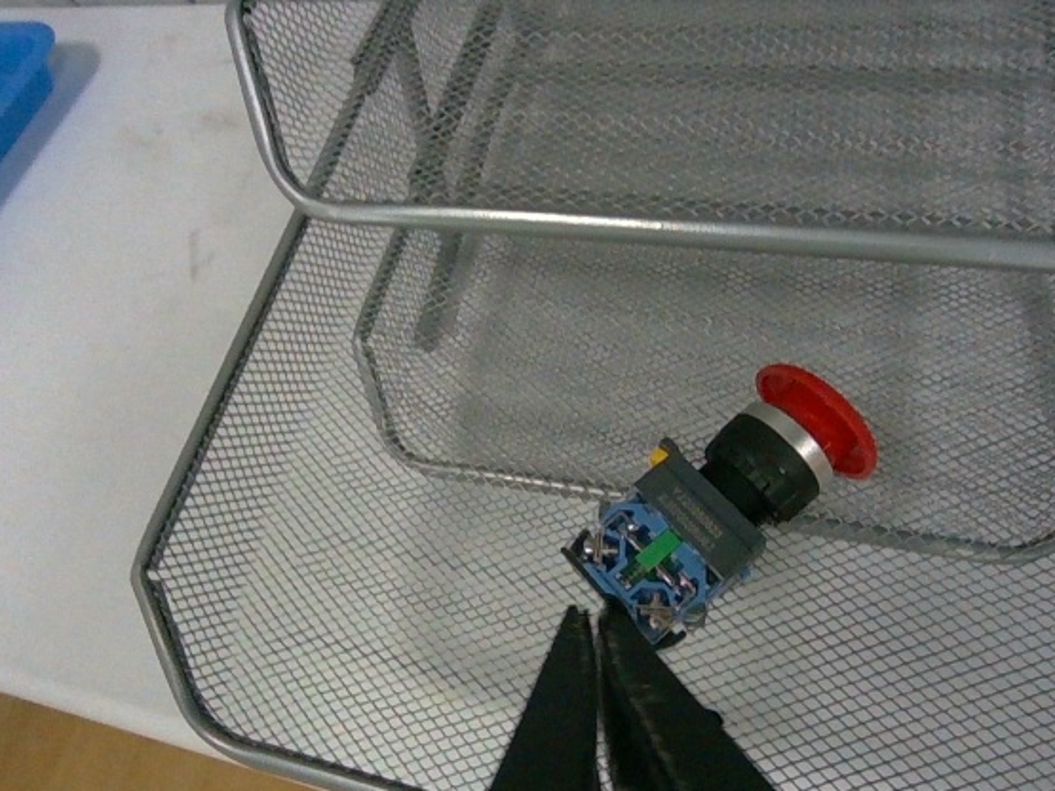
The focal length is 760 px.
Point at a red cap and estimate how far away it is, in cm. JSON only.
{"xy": [787, 388], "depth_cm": 19.2}
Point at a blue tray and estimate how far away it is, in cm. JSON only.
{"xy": [10, 50], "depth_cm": 53.4}
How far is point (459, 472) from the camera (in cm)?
31.9
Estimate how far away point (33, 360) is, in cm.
42.1
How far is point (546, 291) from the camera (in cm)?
36.9
